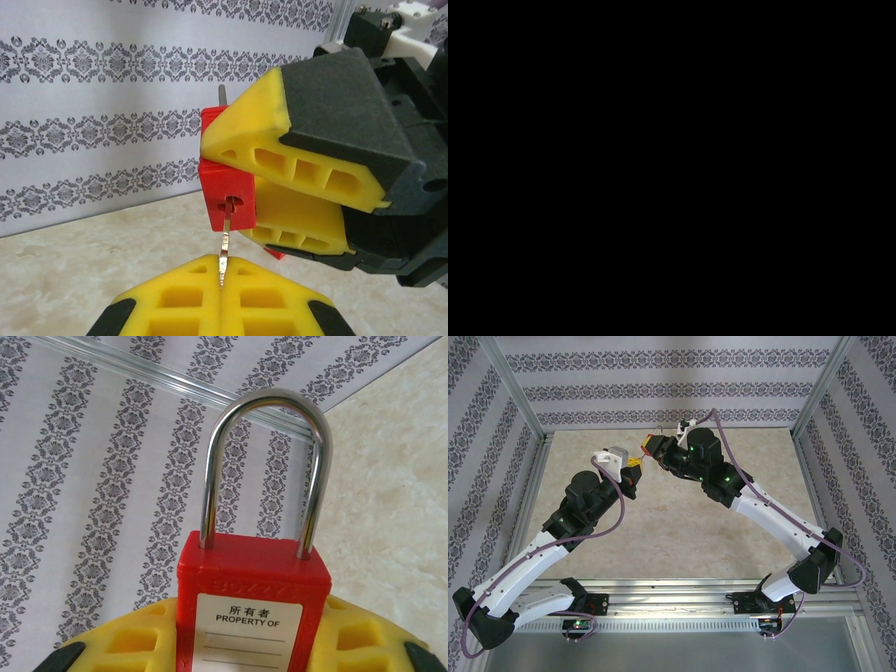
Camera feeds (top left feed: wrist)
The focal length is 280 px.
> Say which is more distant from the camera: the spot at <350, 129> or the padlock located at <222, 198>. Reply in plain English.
The farther one is the padlock located at <222, 198>.
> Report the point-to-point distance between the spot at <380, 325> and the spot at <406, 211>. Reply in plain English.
Around 21.6 inches, point to point.
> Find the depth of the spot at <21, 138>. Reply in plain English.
19.1 inches from the camera.
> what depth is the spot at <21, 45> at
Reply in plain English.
That's 16.6 inches.
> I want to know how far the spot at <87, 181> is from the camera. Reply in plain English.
It's 23.3 inches away.
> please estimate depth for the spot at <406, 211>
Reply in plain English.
It's about 3.3 inches away.
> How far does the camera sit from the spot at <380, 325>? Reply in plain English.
Depth: 19.6 inches.
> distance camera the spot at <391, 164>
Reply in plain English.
The depth is 2.8 inches.
